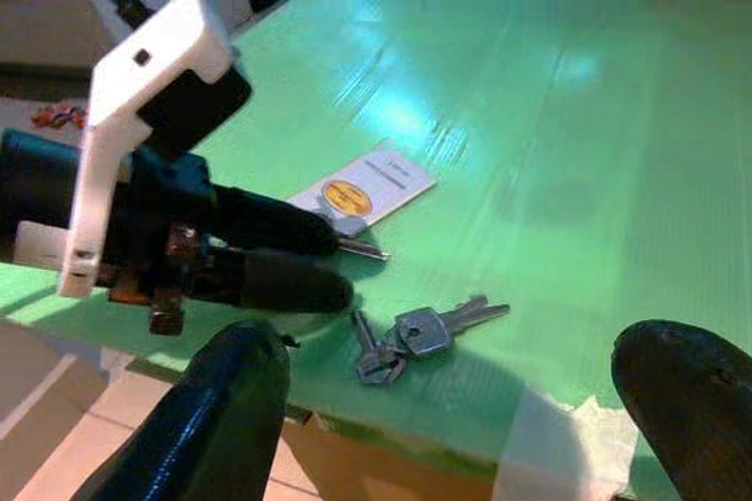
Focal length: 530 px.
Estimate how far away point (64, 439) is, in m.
0.923
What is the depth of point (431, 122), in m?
0.344
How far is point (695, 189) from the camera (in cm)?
27.6
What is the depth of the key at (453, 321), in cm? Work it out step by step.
True size ≈ 4.9 cm
Edges: (401, 339), (505, 304)
Size in the image = sqrt((505 - 401)^2 + (339 - 304)^2) = 110 px
Depth = focal length * true size / size in the image = 530 * 4.9 / 110 = 23.6 cm
